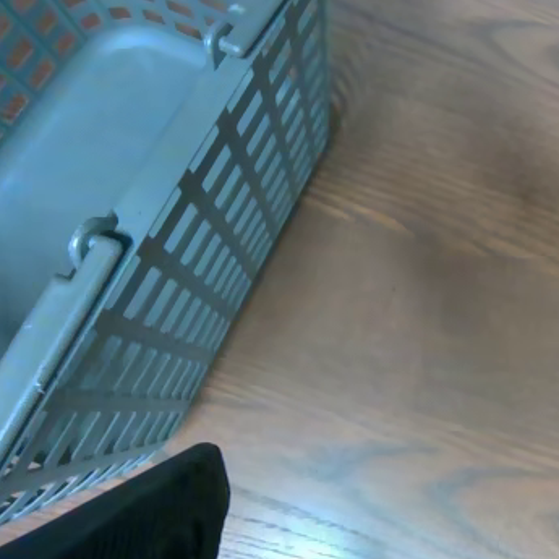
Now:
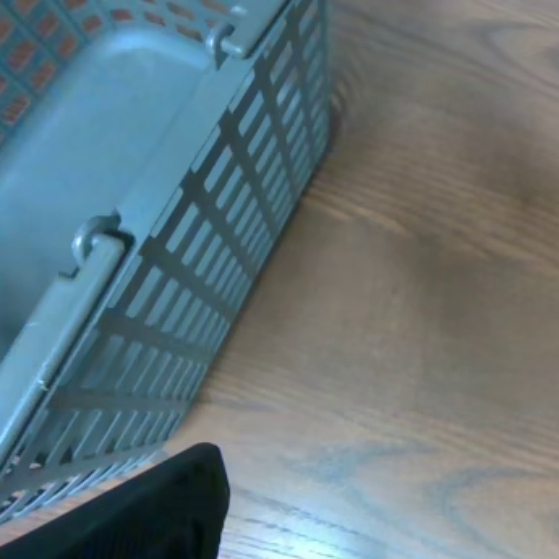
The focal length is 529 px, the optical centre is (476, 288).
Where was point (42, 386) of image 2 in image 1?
[39, 388]
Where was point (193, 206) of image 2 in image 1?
[192, 206]
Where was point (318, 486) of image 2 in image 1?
[318, 486]
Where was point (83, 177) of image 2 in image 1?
[82, 176]
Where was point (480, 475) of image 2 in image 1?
[480, 475]
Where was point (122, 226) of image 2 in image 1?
[119, 227]
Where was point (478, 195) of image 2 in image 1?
[479, 194]
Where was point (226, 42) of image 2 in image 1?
[223, 42]
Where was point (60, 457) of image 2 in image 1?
[59, 458]
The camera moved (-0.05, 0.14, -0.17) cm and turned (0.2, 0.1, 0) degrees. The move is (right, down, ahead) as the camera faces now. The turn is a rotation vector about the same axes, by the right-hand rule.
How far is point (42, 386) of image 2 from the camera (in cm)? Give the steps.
In image 1: (39, 388)
Lens distortion: too large to triangulate
Estimated depth: about 21.1 cm
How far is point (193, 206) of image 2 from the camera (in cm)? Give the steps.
In image 1: (192, 206)
Lens distortion: small
Without the rotation = (192, 206) rotated by (-0.2, -0.1, 0) degrees = (191, 208)
Parallax in x = 191 - 193 = -2 px, too small to triangulate
Estimated depth: about 27.1 cm
